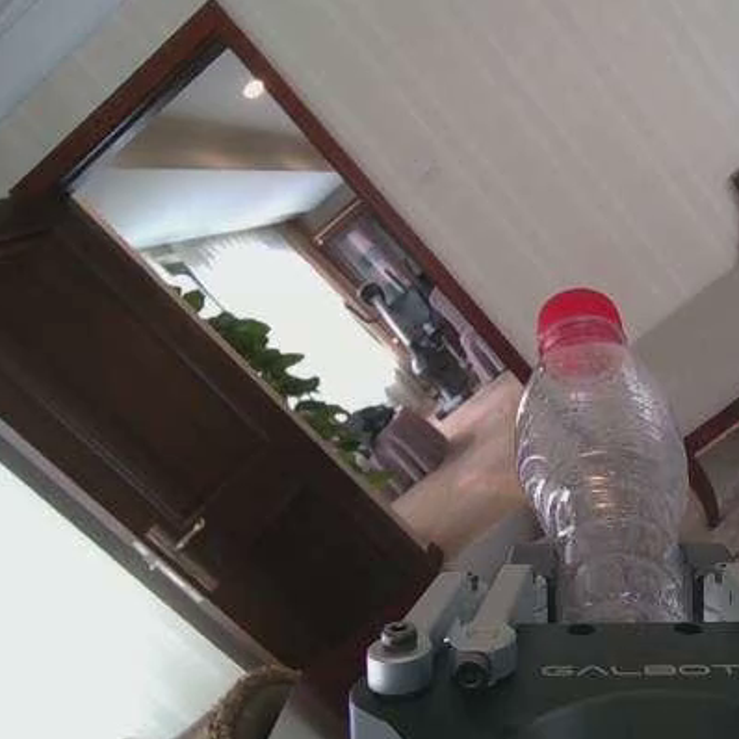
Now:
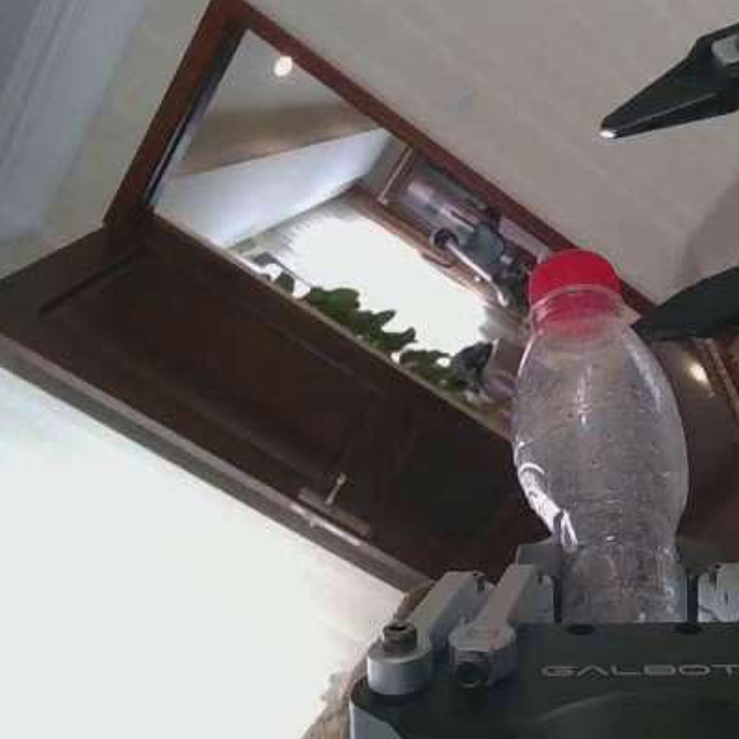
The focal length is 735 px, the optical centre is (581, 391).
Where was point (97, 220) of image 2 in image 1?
[3, 189]
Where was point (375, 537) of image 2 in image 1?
[221, 595]
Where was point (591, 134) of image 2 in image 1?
[546, 241]
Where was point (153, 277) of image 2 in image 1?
[48, 263]
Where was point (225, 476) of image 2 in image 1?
[67, 495]
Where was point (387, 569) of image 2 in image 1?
[224, 633]
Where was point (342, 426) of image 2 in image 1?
[216, 466]
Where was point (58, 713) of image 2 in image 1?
out of view
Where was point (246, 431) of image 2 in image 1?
[105, 451]
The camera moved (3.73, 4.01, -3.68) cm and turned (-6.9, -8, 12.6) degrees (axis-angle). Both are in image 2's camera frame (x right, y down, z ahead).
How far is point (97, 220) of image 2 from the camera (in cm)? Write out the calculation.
Match in image 1: (3, 189)
Lens distortion: too large to triangulate
Depth by eye: about 256.1 cm
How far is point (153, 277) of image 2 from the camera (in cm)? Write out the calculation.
Match in image 1: (48, 263)
Lens distortion: too large to triangulate
Depth by eye: about 237.3 cm
